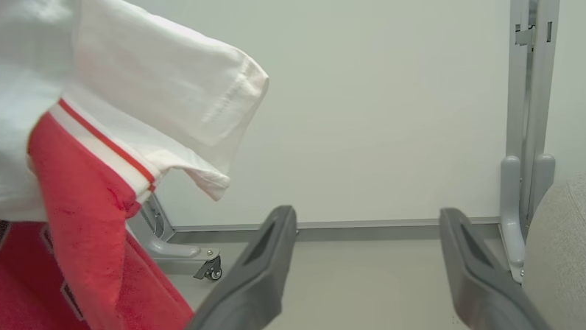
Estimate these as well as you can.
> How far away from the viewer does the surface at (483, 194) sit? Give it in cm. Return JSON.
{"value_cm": 77.5}
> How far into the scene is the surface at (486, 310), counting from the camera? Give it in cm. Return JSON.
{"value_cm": 6.8}
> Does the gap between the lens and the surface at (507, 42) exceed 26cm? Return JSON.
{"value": true}
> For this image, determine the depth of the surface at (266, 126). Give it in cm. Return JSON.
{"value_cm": 89.2}
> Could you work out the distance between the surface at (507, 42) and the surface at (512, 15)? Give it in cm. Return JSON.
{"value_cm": 4.6}
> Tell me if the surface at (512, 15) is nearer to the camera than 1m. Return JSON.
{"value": true}
